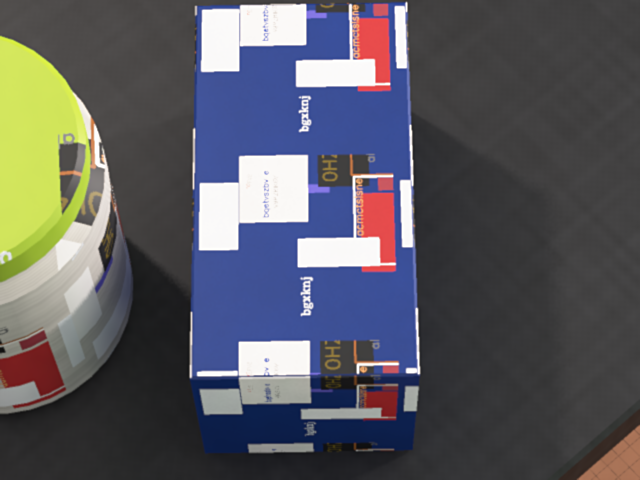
(1) From the camera, how far is the box at (303,229)? In cm, please. Number only.
Solution: 62.1
(2) What's the distance from my viewpoint to the spot at (299,207)? In cm, please. Number only.
Solution: 62.4
(3) If I'm looking through this camera, how far away is the spot at (218,425)? In cm, please. Number only.
Solution: 64.1
(4) The spot at (392,231) and the spot at (181,92): which of them is farther from the lens?
Solution: spot at (181,92)
(5) How far would I have to move to get from the box at (303,229) to the spot at (181,92) in a straight line? In cm, please. Number only.
Solution: 12.0
(6) please estimate depth for the spot at (540,246)
In cm, please. Number only.
Solution: 69.5
(7) How far from the camera would you say the spot at (102,268) is? In cm, please. Number only.
Solution: 62.5
(8) How far off is the spot at (202,241) from whoever took this picture? In cm, please. Number only.
Solution: 62.0
